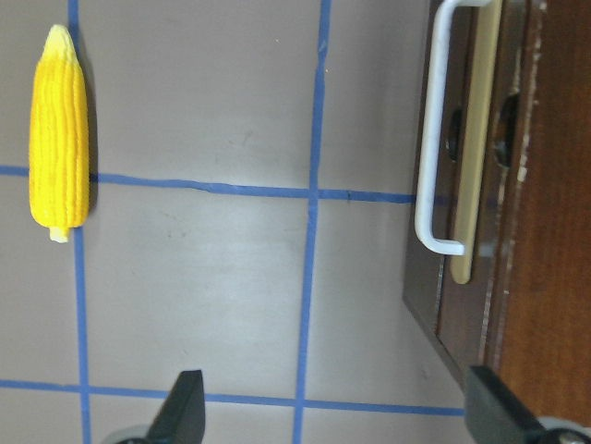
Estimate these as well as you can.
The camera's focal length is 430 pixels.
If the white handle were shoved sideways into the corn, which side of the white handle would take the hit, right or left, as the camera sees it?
Left.
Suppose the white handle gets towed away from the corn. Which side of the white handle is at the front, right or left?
Right.
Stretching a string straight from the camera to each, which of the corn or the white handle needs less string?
The white handle.
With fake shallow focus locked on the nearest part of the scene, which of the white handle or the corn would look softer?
The corn.
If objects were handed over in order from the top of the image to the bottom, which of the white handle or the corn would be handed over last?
The corn.
